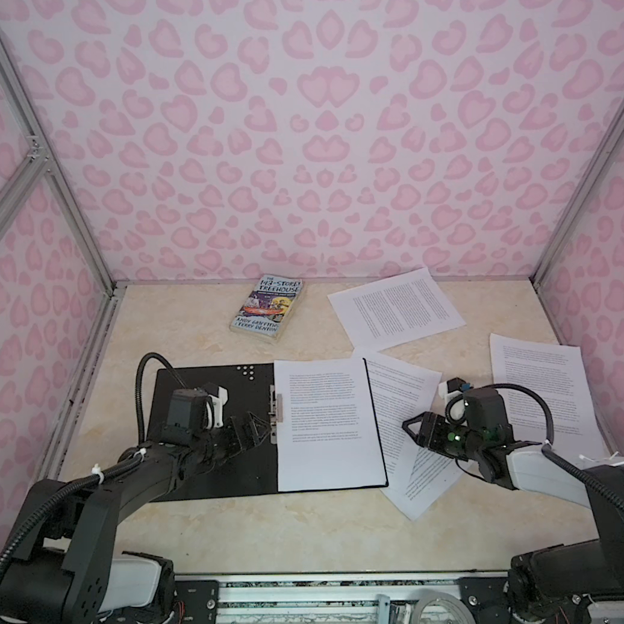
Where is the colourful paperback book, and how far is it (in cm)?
(264, 311), 113.3 cm
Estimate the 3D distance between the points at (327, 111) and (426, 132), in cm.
21.6
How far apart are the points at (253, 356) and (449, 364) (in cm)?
46.3
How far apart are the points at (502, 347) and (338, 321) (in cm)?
40.0
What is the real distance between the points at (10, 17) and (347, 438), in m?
0.995
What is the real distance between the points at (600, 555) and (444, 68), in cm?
83.9
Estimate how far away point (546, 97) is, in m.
0.906
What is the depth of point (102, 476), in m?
0.504
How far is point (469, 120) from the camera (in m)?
0.939
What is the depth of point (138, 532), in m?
0.836
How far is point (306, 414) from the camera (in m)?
0.974
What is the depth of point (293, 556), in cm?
80.5
